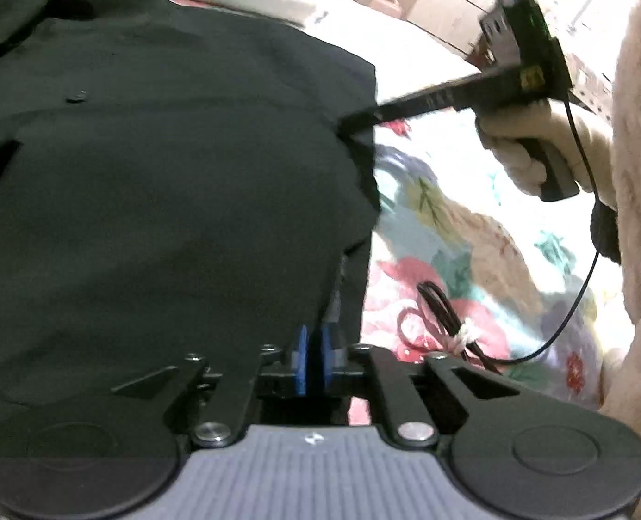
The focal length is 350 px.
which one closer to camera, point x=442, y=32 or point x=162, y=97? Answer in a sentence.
The nearer to the camera, of point x=442, y=32 and point x=162, y=97, is point x=162, y=97.
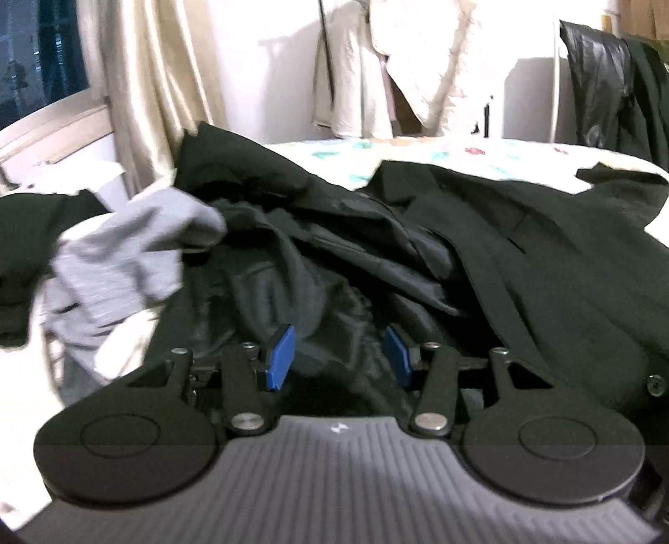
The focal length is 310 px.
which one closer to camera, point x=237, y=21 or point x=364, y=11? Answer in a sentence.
The nearer to the camera, of point x=237, y=21 and point x=364, y=11, is point x=364, y=11.
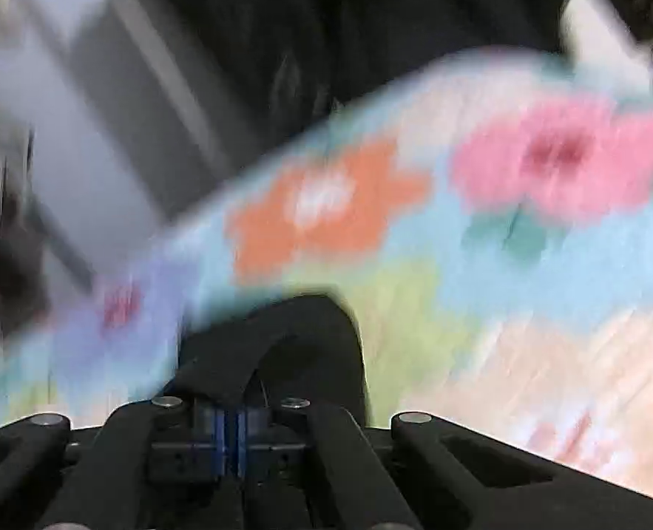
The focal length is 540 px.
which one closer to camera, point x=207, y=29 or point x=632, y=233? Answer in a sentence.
The nearer to the camera, of point x=207, y=29 and point x=632, y=233, is point x=632, y=233.
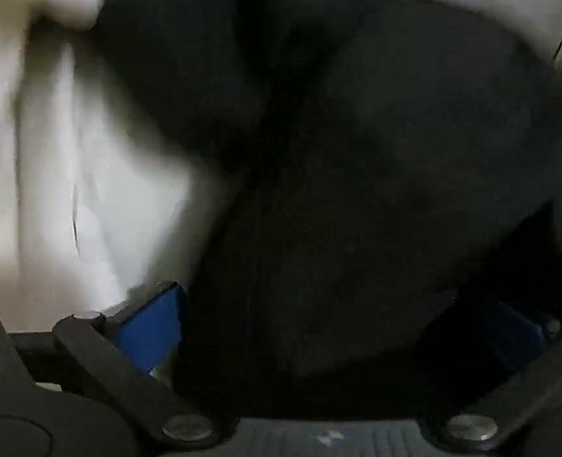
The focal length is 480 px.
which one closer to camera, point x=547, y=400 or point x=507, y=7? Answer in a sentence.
The nearer to the camera, of point x=547, y=400 and point x=507, y=7, is point x=547, y=400.
